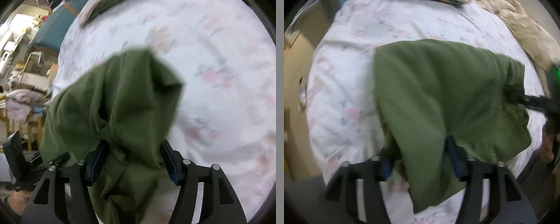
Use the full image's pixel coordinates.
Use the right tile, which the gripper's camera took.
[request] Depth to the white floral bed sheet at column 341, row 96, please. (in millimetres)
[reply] 129 millimetres
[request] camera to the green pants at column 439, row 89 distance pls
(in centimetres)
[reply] 12.3 centimetres
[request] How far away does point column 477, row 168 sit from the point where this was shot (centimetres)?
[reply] 6.3 centimetres
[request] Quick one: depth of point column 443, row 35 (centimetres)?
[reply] 21.4 centimetres
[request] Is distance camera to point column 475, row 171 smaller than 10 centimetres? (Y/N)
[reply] Y
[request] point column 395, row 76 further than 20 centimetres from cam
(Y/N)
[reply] N
